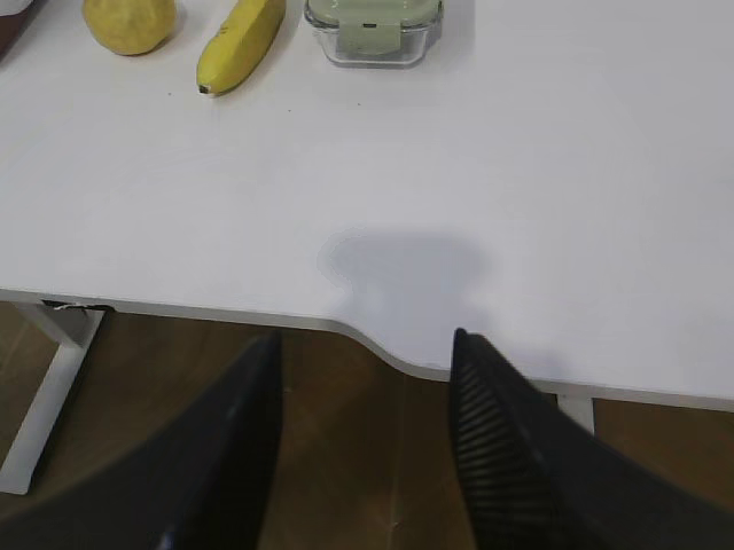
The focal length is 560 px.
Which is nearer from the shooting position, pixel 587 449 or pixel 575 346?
pixel 587 449

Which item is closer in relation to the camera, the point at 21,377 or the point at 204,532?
the point at 204,532

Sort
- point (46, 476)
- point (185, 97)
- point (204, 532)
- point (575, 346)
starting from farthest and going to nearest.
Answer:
point (46, 476), point (185, 97), point (575, 346), point (204, 532)

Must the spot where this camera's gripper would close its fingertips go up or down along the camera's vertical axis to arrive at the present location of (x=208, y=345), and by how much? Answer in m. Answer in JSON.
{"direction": "down", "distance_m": 0.185}

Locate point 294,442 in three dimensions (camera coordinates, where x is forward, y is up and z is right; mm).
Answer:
(1188, -397, -158)

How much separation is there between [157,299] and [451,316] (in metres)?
0.185

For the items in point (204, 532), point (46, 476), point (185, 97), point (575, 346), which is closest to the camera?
point (204, 532)

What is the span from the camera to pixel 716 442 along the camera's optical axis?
1111mm

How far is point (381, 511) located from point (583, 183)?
0.915m

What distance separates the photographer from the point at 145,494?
66 mm

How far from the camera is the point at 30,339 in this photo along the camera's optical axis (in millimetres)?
1326

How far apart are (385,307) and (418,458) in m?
0.907

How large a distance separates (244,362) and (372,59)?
0.393 m

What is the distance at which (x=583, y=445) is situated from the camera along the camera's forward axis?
78mm

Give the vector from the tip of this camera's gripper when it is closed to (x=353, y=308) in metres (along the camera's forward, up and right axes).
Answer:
(0.226, -0.008, -0.008)

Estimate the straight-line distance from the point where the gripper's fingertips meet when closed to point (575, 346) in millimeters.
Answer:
240

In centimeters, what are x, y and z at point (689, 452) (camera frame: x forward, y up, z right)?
(110.5, -38.5, 62.4)

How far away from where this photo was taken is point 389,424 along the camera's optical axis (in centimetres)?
119.9

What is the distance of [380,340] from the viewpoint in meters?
0.334

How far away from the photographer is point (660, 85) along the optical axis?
1.466 feet

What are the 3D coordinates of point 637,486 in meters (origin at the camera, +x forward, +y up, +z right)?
(0.068, -0.028, 0.032)

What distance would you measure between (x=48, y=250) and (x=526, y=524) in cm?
39.1

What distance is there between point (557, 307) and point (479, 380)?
263 millimetres

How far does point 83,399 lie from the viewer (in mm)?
1244

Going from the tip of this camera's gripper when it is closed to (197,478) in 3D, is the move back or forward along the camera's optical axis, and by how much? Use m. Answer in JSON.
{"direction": "back", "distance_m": 0.051}

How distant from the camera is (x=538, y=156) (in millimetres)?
409
